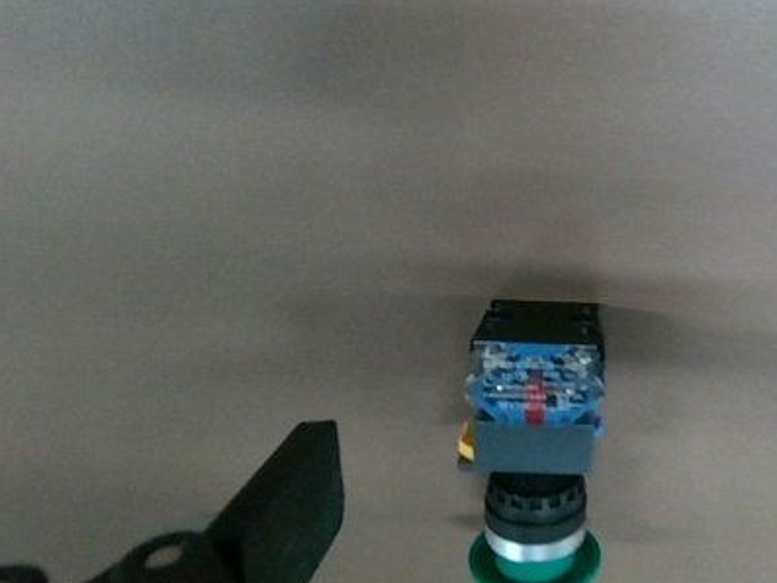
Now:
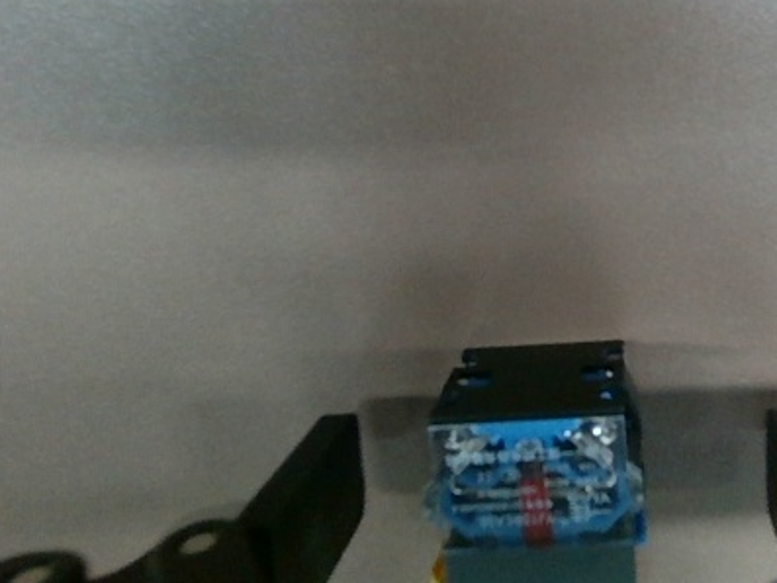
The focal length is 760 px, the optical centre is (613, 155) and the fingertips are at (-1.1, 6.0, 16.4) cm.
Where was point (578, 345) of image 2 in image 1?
[568, 303]
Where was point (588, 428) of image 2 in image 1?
[573, 351]
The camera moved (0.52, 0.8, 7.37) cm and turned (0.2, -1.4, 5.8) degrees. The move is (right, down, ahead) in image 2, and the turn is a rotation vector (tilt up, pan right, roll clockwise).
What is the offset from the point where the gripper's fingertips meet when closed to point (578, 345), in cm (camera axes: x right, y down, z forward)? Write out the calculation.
Same point in image 1: (568, 303)
Lens distortion: small
With the camera's turn undone = (568, 303) rotated by (-0.2, 1.4, -5.8) degrees = (602, 308)
Parallax in y = 308 - 345 = -37 px
Pixels from centre = 308 - 155 = 153 px
Depth = (focal length * move down - pixels from centre * move ahead) / parallax = (760 * 0.8 - 153 * 7.37) / (-37) = (608 - 1127.61) / (-37) = -519.61 / (-37) = 14.0 cm
Right of the camera = (x - centre x) * depth / focal length = (578 - 613) * 14.0 / 760 = -0.6 cm
Down from the camera = (y - centre y) * depth / focal length = (345 - 155) * 14.0 / 760 = 3.5 cm
From the fingertips = (right, down, depth) - fingertips = (-0.6, 3.5, 14.0) - (-1.1, 6.0, 16.4) = (0.5, -2.5, -2.4) cm
Between the fingers? no
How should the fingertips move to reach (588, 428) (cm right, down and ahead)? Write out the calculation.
Same point in image 1: (573, 351)
Lens distortion: small
With the camera's turn undone = (573, 351) rotated by (-0.2, 1.4, -5.8) degrees = (612, 356)
Parallax in y = 356 - 428 = -72 px
Pixels from centre = 356 - 155 = 201 px
Depth = (focal length * move down - pixels from centre * move ahead) / parallax = (760 * 0.8 - 201 * 7.37) / (-72) = (608 - 1481.37) / (-72) = -873.37 / (-72) = 12.1 cm
Right of the camera = (x - centre x) * depth / focal length = (588 - 613) * 12.1 / 760 = -0.4 cm
Down from the camera = (y - centre y) * depth / focal length = (428 - 155) * 12.1 / 760 = 4.3 cm
From the fingertips = (right, down, depth) - fingertips = (-0.4, 4.3, 12.1) - (-1.1, 6.0, 16.4) = (0.7, -1.7, -4.3) cm
Between the fingers? no
